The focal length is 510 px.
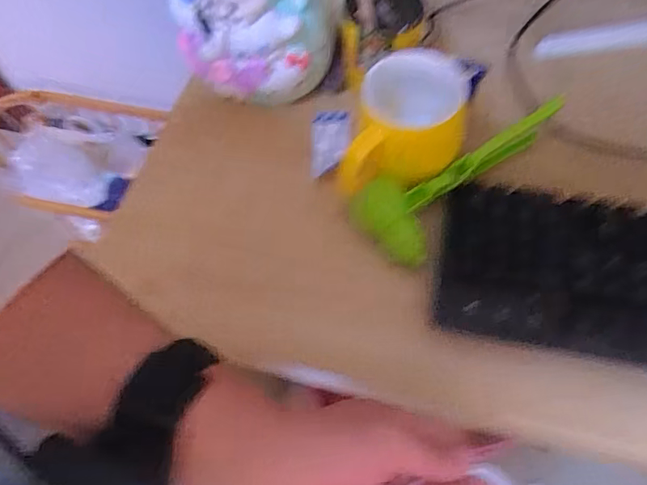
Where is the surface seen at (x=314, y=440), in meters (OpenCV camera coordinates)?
(-0.005, 0.101, 0.263)

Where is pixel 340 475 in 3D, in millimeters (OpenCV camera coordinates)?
(9, 117, 257)

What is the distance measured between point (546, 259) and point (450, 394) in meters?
0.12

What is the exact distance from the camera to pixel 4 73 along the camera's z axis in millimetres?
1188

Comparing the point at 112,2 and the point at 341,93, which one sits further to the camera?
the point at 112,2

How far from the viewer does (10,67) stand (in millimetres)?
1167

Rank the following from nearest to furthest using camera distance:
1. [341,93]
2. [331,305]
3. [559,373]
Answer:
[559,373], [331,305], [341,93]

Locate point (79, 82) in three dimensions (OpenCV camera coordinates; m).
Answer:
(-0.539, -0.354, 1.166)

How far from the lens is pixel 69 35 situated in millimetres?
1060

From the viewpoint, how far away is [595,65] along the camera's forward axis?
1.650 feet

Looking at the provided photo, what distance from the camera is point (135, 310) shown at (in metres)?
0.31

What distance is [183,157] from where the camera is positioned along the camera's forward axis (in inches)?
19.44

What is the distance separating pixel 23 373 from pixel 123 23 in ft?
2.92

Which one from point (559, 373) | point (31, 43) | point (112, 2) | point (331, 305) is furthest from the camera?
point (31, 43)

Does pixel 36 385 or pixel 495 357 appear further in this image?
pixel 495 357

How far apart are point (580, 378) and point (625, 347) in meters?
0.04

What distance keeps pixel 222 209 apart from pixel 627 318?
1.083 feet

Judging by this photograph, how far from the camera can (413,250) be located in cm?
40.5

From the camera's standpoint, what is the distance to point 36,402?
0.28 m

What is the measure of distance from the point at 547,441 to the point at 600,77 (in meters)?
0.36

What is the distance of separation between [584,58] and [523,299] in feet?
0.98

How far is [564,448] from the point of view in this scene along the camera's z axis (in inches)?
13.79

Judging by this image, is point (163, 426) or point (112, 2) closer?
point (163, 426)
